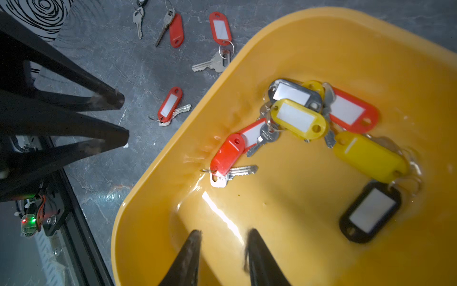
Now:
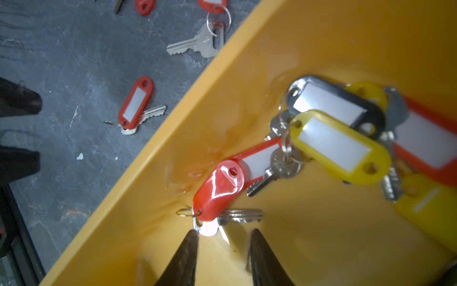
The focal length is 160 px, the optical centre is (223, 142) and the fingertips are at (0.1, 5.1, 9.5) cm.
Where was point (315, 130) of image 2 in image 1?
[285, 110]
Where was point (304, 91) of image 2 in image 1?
[278, 88]
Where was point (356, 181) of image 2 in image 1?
[309, 137]
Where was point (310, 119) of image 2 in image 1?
[282, 104]
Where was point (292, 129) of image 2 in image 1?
[272, 111]
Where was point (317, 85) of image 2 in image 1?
[285, 84]
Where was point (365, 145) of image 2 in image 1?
[312, 115]
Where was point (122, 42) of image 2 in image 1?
[160, 64]
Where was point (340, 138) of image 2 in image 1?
[299, 113]
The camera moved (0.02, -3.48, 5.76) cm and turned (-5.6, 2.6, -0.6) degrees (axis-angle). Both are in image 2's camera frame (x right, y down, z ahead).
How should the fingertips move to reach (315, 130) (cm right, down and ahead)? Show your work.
Match in image 1: (285, 110)
Lens distortion: small
Without the rotation = (285, 110) rotated by (5.6, -2.6, 0.6) degrees = (279, 95)
Disparity in x = 279 - 315 = -36 px
Pixels from centre = 279 - 223 = 56 px
Depth = (focal length * move right - pixels from centre * move ahead) / disparity = (160 * 0.02 - 56 * 5.76) / (-36) = (3.2 - 322.56) / (-36) = -319.36 / (-36) = 8.9 cm
Right of the camera = (x - centre x) * depth / focal length = (315 - 223) * 8.9 / 160 = 5.1 cm
Down from the camera = (y - centre y) * depth / focal length = (130 - 142) * 8.9 / 160 = -0.7 cm
From the fingertips = (right, down, depth) - fingertips = (5.1, -0.7, 8.9) - (0.1, 5.1, 9.5) = (5.0, -5.8, -0.6) cm
Between the fingers? no
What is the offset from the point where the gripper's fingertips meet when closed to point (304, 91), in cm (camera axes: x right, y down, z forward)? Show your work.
Match in image 1: (278, 88)
Lens distortion: small
Without the rotation = (278, 88) rotated by (5.6, -2.6, 0.6) degrees = (273, 71)
Disparity in x = 273 - 304 = -31 px
Pixels from centre = 273 - 223 = 50 px
Depth = (focal length * move right - pixels from centre * move ahead) / disparity = (160 * 0.02 - 50 * 5.76) / (-31) = (3.2 - 288) / (-31) = -284.8 / (-31) = 9.2 cm
Right of the camera ≈ 4.6 cm
Down from the camera ≈ -2.7 cm
From the fingertips = (right, down, depth) - fingertips = (4.6, -2.7, 9.2) - (0.1, 5.1, 9.5) = (4.5, -7.8, -0.3) cm
Between the fingers? no
